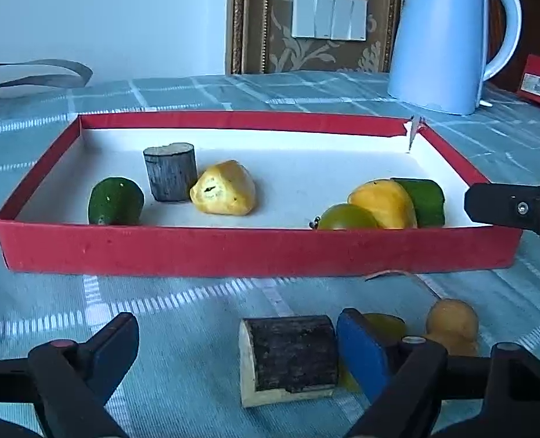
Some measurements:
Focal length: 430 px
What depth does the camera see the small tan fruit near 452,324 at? ~18.5 centimeters
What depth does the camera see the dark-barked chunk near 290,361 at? ~14.1 centimeters
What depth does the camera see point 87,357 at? ~9.8 centimeters
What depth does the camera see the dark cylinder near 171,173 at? ~28.1 centimeters
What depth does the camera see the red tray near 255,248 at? ~22.1 centimeters
